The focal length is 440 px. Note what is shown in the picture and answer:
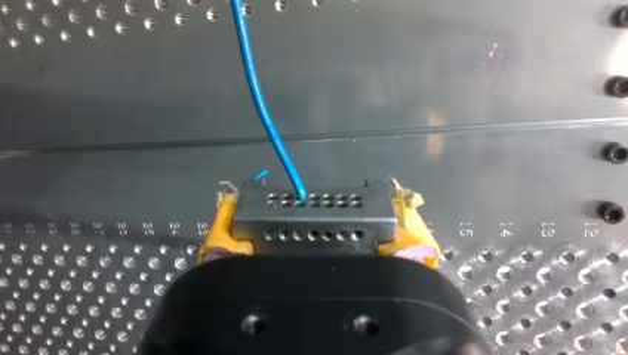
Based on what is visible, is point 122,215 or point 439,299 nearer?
point 439,299

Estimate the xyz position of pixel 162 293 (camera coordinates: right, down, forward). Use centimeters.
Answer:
(-11.5, 7.8, 33.4)

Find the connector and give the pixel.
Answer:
[314,221]

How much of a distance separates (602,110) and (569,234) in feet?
0.225

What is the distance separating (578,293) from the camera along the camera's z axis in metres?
0.255

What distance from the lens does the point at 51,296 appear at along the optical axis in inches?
14.46

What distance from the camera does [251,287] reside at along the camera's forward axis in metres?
0.082

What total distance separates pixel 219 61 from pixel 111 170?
0.117 meters

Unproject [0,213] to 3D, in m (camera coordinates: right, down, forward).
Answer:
(-0.254, 0.019, 0.360)

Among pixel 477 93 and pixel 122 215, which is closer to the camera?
pixel 477 93

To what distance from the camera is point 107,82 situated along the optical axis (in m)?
0.301

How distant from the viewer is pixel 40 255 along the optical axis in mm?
359

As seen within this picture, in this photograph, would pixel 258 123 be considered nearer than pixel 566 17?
No

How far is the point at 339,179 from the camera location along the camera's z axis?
10.90 inches

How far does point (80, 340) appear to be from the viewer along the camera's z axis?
1.218 ft

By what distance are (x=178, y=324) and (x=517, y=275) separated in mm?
236

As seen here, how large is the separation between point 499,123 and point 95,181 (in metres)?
0.275

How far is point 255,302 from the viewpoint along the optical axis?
0.258 feet
